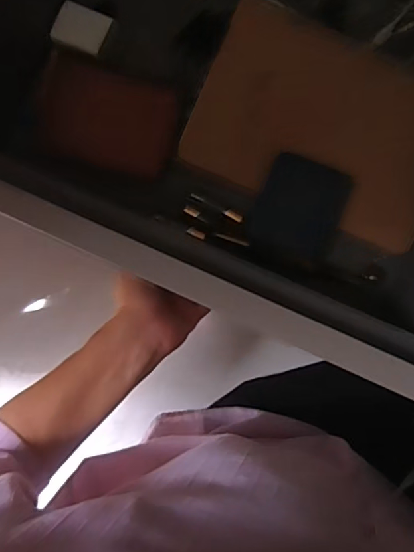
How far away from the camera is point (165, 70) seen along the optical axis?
15.82 inches

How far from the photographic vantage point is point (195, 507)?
9.49 inches

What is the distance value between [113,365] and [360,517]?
0.676ft

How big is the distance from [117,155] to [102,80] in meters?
0.064

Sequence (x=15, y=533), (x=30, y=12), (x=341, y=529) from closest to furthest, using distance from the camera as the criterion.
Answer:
(x=15, y=533), (x=341, y=529), (x=30, y=12)

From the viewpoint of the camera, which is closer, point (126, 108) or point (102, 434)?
point (126, 108)

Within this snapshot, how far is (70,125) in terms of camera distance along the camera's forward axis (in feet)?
1.287

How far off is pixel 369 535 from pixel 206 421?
22.6 cm

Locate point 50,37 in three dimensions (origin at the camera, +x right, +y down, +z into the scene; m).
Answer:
(-0.132, -0.201, 0.392)

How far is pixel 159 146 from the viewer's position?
0.405 meters

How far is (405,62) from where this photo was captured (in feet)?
1.312

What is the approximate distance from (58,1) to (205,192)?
0.654 feet

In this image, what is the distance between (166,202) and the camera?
40.5 centimetres

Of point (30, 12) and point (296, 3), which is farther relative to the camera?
point (296, 3)

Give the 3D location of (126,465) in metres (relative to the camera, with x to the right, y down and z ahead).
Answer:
(-0.063, 0.145, 0.377)

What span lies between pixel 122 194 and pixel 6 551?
0.272 m

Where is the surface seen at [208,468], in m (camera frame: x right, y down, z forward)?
(0.000, 0.108, 0.280)

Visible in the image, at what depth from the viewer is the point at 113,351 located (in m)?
0.398

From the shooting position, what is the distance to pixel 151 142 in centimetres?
40.4

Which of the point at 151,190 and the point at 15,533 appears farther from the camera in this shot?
the point at 151,190

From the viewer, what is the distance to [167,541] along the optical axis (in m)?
0.216

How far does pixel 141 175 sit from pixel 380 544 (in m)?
0.301

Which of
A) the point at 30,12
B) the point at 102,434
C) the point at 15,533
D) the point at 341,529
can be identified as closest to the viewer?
the point at 15,533
